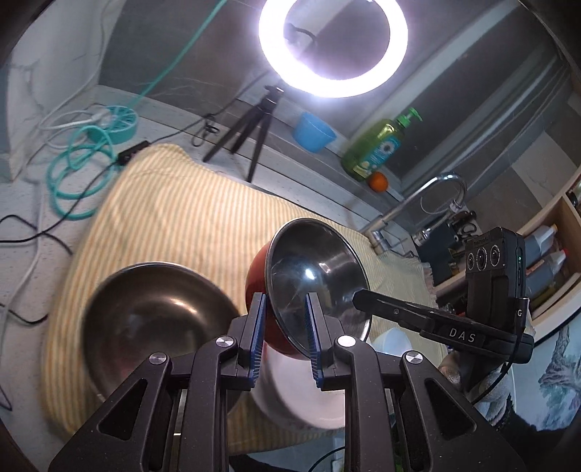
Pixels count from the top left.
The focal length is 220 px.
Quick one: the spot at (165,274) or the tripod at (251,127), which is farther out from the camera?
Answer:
Between the tripod at (251,127) and the spot at (165,274), the object deeper in the scene is the tripod at (251,127).
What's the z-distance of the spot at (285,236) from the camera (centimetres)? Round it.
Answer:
Seen from the camera, the spot at (285,236) lies at a depth of 16 centimetres.
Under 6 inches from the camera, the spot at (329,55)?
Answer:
no
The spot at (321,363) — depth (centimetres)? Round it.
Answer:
Relative to the camera, the spot at (321,363) sits at a depth of 7 centimetres.
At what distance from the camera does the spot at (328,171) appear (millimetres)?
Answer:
From the lens, the spot at (328,171) is about 583 millimetres away.
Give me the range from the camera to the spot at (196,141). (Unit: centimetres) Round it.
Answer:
Measured from the camera, the spot at (196,141) is 44 centimetres away.
